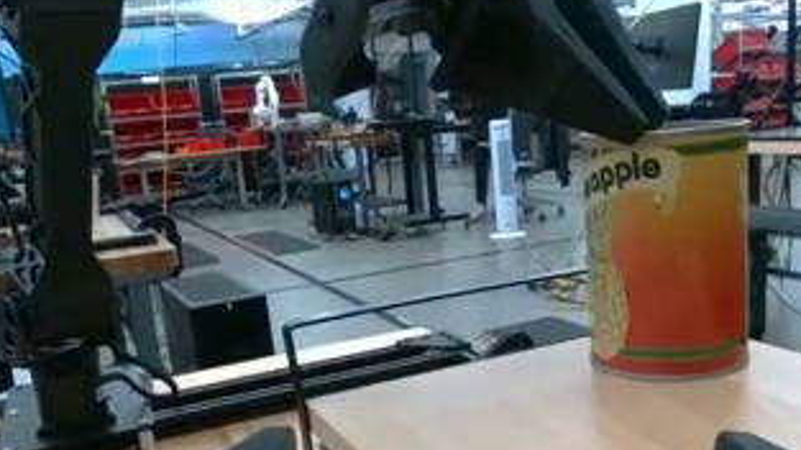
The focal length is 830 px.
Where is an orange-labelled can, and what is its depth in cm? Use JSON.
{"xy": [669, 246], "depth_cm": 33.2}
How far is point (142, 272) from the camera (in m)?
1.953
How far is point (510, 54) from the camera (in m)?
0.308
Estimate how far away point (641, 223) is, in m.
0.334
